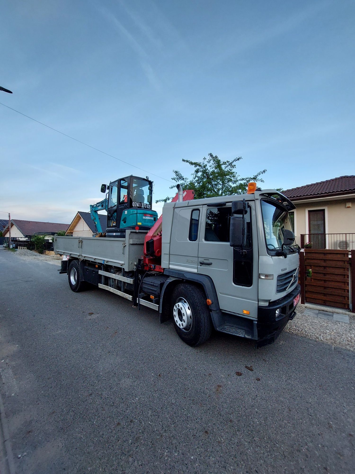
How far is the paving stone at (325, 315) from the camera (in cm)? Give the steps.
Opposite edges: (317, 314), (333, 316)
True size ≈ 37.1 cm
Size in the image = √((333 − 317)² + (316 − 314)²) = 16 px
Focal length ≈ 210 px
Distance = focal length × true size ÷ size in the image = 210 × 37.1 ÷ 16 = 486.9 cm
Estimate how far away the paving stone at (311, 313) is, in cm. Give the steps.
Opposite edges: (304, 311), (318, 314)
True size ≈ 35.8 cm
Size in the image = √((318 − 304)² + (314 − 311)²) = 14 px
Distance = focal length × true size ÷ size in the image = 210 × 35.8 ÷ 14 = 537.0 cm
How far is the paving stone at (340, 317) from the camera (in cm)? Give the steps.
Opposite edges: (333, 316), (349, 319)
True size ≈ 37.6 cm
Size in the image = √((349 − 333)² + (319 − 316)²) = 16 px
Distance = focal length × true size ÷ size in the image = 210 × 37.6 ÷ 16 = 493.5 cm
